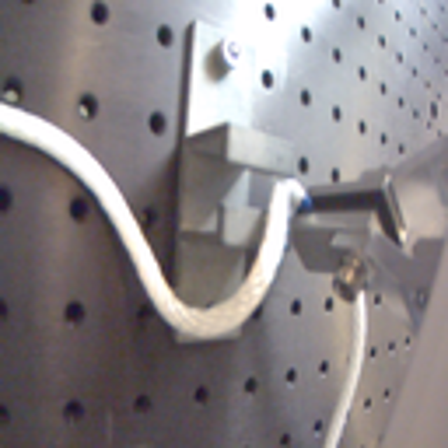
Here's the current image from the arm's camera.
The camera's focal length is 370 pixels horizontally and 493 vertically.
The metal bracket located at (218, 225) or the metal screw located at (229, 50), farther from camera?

The metal screw sits farther back.

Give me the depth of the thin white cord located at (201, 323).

The thin white cord located at (201, 323) sits about 11.1 cm away.

